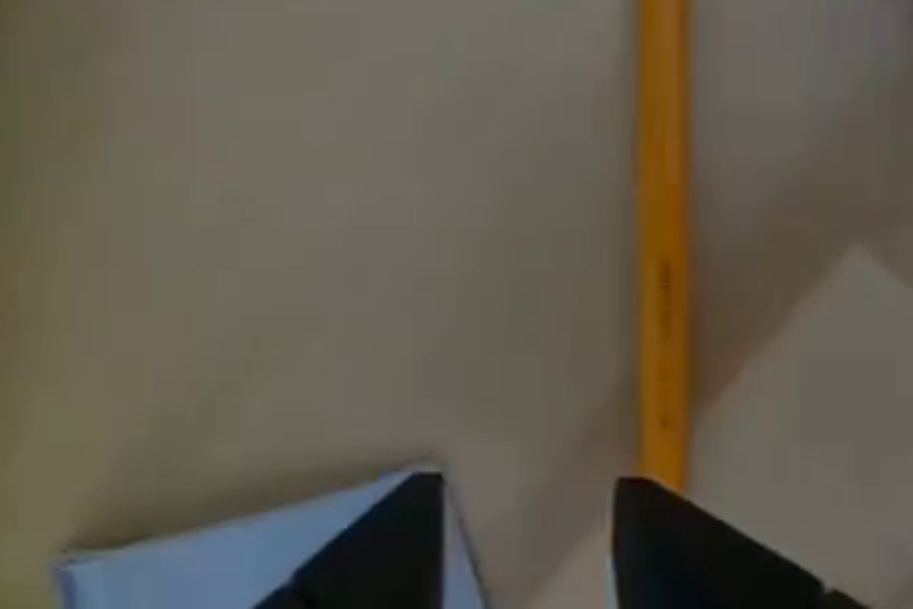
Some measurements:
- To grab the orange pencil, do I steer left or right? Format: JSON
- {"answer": "right"}
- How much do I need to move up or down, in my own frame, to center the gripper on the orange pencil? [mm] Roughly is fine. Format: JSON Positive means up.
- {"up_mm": 37}
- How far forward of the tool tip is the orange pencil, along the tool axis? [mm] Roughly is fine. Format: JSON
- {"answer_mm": 46}
